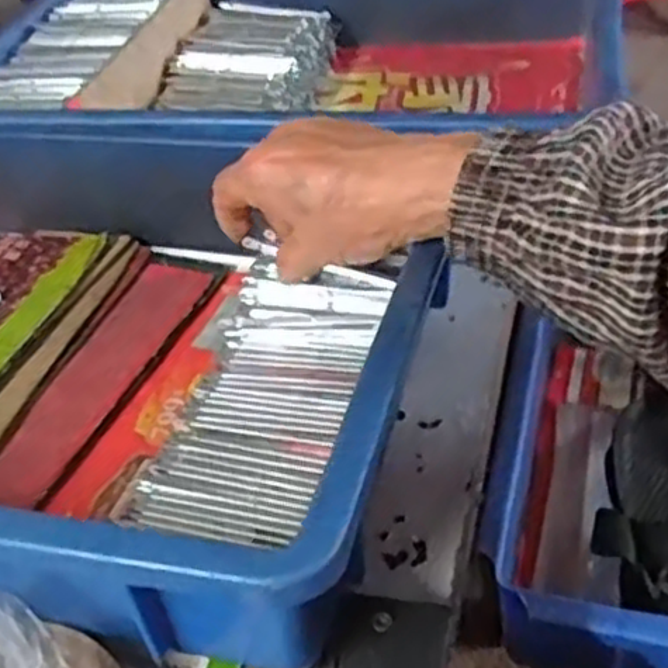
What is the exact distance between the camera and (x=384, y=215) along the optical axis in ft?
1.253

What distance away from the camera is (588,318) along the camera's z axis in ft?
1.153

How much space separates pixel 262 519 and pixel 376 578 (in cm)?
5.2

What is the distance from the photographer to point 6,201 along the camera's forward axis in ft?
1.858

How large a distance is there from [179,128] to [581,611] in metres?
0.332

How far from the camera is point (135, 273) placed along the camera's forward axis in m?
0.521

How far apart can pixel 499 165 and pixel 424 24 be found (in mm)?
422

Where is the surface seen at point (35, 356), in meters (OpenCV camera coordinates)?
(-0.152, 0.011, 0.456)

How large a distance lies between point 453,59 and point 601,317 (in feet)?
1.407

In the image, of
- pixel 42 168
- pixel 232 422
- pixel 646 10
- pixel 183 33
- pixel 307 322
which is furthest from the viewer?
pixel 646 10

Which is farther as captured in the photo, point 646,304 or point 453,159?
point 453,159

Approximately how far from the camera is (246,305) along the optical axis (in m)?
0.482

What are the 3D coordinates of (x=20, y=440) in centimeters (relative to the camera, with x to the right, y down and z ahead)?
(-14.4, 4.9, 41.0)

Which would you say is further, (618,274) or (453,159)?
(453,159)

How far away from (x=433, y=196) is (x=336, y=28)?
0.422 meters

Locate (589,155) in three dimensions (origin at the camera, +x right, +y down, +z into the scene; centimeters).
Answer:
(9.2, -6.4, 33.5)

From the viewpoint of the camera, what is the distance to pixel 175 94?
2.141 ft

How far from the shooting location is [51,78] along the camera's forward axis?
60.5 cm

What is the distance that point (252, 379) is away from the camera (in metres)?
0.442

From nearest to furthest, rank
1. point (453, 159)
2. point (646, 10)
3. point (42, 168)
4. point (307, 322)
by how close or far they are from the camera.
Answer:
point (453, 159) → point (307, 322) → point (42, 168) → point (646, 10)

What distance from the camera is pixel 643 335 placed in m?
0.336

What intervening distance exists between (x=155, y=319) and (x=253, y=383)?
83 mm

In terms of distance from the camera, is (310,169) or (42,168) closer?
(310,169)
